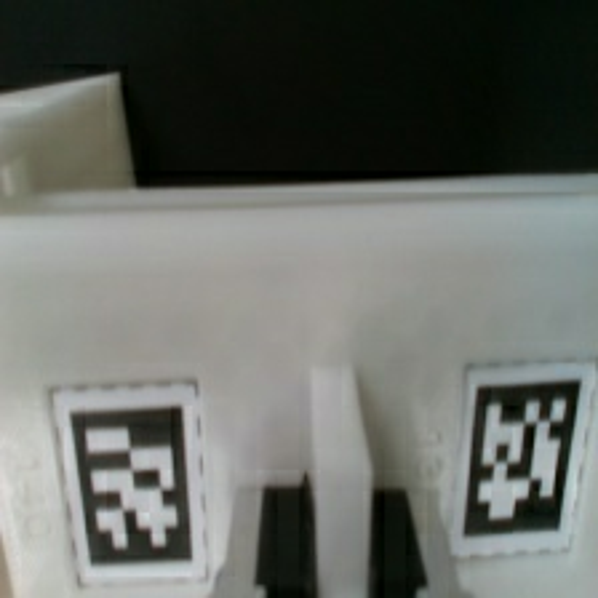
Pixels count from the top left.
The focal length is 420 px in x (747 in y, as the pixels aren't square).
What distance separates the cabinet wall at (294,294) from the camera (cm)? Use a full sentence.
The camera sees the cabinet wall at (294,294) at a depth of 7.0cm.
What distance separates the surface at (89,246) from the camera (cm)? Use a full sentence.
The camera sees the surface at (89,246) at a depth of 6.7cm.
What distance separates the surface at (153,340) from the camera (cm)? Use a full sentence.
The camera sees the surface at (153,340) at a depth of 7.1cm.
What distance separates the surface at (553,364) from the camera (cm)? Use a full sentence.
The camera sees the surface at (553,364) at a depth of 7.4cm.
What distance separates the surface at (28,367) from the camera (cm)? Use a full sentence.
The camera sees the surface at (28,367) at a depth of 7.1cm.
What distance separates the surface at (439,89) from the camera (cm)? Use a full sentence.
The camera sees the surface at (439,89) at a depth of 11.9cm.
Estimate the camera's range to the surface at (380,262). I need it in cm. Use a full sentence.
Along the camera's viewing axis, the surface at (380,262) is 6.9cm out.
